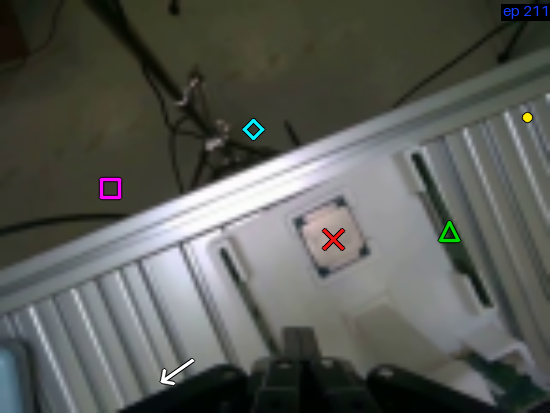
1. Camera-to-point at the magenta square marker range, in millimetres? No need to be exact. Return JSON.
{"value_mm": 1155}
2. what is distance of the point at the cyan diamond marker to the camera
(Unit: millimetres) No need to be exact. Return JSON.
{"value_mm": 1153}
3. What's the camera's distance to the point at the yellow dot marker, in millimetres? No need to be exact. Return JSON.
{"value_mm": 296}
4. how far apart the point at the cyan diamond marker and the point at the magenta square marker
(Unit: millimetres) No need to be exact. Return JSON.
{"value_mm": 530}
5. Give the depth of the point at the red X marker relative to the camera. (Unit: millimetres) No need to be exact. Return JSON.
{"value_mm": 271}
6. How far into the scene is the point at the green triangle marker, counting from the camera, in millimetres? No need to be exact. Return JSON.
{"value_mm": 269}
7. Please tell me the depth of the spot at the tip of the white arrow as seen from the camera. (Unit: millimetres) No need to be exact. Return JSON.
{"value_mm": 287}
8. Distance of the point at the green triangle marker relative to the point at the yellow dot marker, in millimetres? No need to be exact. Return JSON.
{"value_mm": 133}
